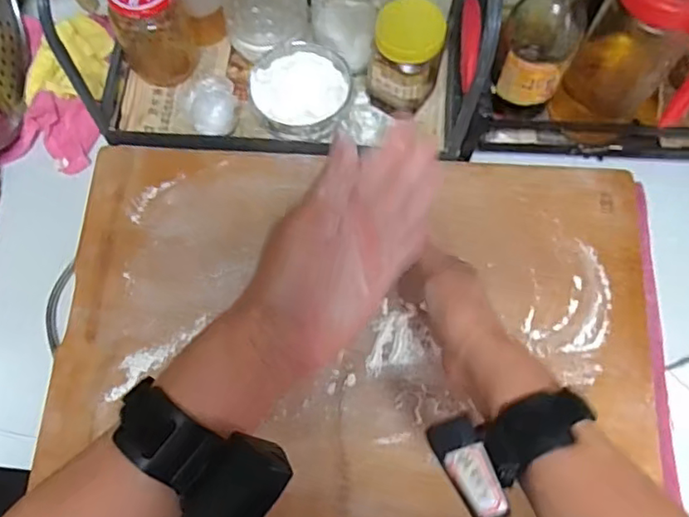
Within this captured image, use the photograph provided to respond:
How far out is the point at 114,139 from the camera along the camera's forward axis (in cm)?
67.5

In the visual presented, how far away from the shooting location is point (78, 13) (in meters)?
0.743

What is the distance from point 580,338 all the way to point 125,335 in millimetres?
459

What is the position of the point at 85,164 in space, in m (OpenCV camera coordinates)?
(-0.306, -0.107, 0.669)

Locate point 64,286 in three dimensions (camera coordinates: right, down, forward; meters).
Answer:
(-0.306, 0.033, 0.602)

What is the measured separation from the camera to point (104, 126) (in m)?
0.655

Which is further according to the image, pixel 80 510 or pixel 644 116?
pixel 644 116

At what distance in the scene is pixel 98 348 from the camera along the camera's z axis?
559 millimetres

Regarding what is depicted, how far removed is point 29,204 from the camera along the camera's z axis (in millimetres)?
637

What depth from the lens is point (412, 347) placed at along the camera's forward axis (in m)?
0.576

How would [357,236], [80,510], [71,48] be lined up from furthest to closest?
[71,48], [357,236], [80,510]

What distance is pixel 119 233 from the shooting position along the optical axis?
616mm

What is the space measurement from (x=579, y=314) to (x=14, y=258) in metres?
0.605

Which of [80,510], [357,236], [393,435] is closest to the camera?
[80,510]

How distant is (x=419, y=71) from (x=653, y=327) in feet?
1.170

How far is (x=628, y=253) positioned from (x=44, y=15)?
61.1 cm

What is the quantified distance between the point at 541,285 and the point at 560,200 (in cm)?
10.1

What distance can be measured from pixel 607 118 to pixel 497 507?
17.16 inches

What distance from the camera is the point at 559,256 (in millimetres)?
615

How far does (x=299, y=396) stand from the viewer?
0.550 meters

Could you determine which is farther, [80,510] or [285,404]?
[285,404]

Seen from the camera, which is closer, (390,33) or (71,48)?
(390,33)

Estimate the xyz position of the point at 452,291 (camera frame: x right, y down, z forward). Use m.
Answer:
(0.077, 0.027, 0.423)
